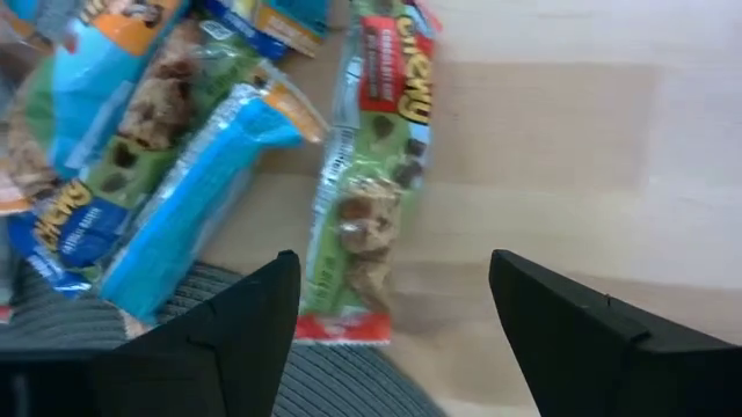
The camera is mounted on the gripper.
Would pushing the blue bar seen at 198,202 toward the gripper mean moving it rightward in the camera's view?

Yes

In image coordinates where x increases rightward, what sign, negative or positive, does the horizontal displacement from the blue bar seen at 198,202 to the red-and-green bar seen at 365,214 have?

Positive

